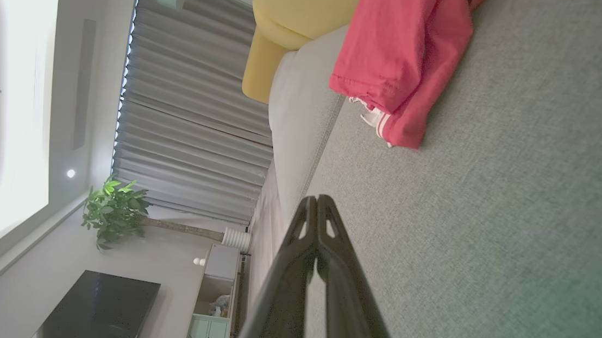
Question: Is the dark screen at 96,313 nearer the camera than the spot at 86,64 is?
Answer: yes

Question: Measure the dark screen at 96,313 to the plant at 113,210, straight line.
Answer: roughly 3.8 ft

Question: How far is the spot at 185,98 to the spot at 346,64?
Answer: roughly 12.1 ft

Question: Of the two, the plant at 113,210 and the spot at 577,28, which is closest to the camera?
Answer: the spot at 577,28

Question: hey which is further back, the spot at 32,57 or the spot at 356,83
Answer: the spot at 32,57

Question: Please determine how far apart the spot at 356,83 and the spot at 86,64 are.
Answer: roughly 12.8 ft

